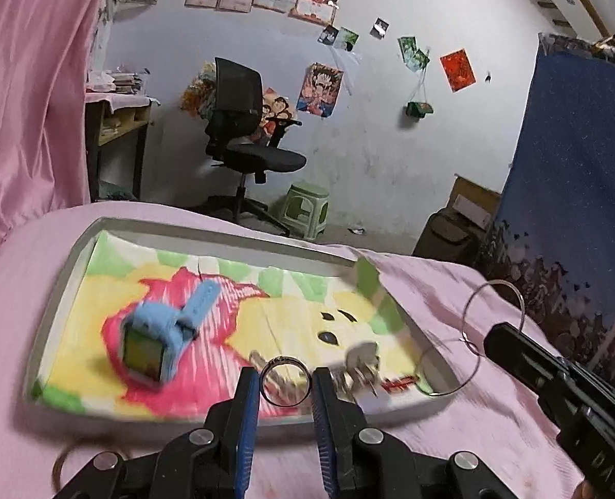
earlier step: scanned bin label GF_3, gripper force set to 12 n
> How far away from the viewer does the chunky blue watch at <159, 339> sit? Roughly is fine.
0.16 meters.
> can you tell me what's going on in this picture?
a black gripper is reaching toward a shallow tray with a colourful painted bottom and a few small items in it, set on a pink cloth in a room with a desk chair and pictures on the wall.
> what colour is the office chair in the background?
black
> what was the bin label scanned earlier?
the bin label scanned was GF_3.
